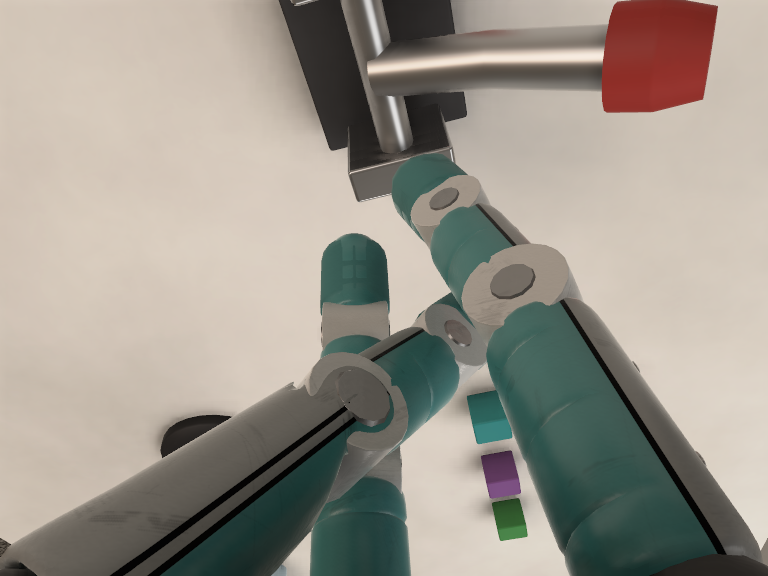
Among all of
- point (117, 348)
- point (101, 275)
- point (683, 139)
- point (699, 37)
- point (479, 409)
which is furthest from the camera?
point (479, 409)

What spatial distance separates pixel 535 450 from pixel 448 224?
5.1cm

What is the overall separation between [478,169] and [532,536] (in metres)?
0.57

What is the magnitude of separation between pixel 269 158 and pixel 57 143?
0.13 m

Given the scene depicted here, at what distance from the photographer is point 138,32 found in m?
0.29

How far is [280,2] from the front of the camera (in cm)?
26.0

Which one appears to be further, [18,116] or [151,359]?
[151,359]

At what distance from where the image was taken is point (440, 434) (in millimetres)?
559

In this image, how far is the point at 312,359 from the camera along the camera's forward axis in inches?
18.56

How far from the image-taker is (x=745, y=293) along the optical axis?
0.45 meters

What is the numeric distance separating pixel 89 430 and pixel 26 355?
0.11 metres

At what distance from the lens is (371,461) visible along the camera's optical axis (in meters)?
0.08

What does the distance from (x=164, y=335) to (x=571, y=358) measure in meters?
0.42

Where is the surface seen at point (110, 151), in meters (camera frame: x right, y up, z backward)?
(-0.167, 0.084, -0.334)

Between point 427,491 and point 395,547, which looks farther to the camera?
point 427,491

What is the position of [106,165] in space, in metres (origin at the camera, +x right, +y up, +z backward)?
(-0.173, 0.076, -0.340)

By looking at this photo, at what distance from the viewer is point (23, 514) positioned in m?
0.62

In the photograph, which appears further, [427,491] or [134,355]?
[427,491]

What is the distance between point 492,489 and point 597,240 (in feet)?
0.99

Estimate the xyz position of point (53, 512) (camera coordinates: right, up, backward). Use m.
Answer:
(-0.374, -0.254, -0.619)

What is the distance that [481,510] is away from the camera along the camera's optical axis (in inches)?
26.56

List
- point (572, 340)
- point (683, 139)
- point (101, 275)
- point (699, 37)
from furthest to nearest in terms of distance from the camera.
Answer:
point (101, 275) → point (683, 139) → point (699, 37) → point (572, 340)

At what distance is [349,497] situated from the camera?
0.11m
